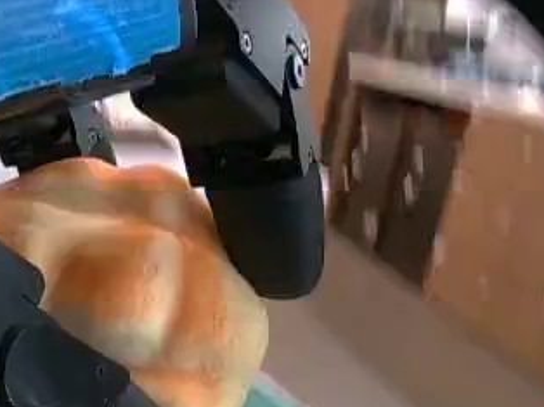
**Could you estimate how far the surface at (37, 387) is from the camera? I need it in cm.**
9.8 cm

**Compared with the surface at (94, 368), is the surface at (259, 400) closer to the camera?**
No

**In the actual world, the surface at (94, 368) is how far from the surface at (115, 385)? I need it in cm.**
0.7 cm

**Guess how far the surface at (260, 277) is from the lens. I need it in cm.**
15.8 cm

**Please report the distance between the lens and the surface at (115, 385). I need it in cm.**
11.8 cm

